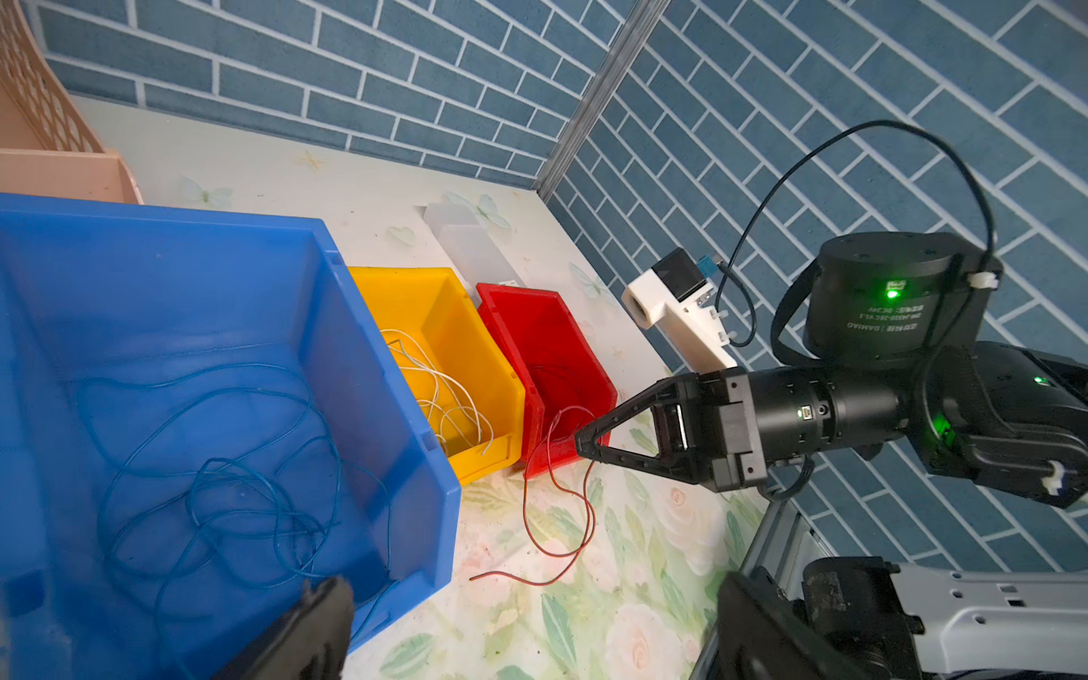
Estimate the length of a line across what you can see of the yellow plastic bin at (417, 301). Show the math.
Real size ≈ 18.5 cm
Edges: (403, 268), (508, 466)
Size in the image = √((508 − 403)² + (466 − 268)²) = 224 px
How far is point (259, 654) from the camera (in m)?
0.064
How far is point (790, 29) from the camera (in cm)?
52.3
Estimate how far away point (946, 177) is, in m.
0.456
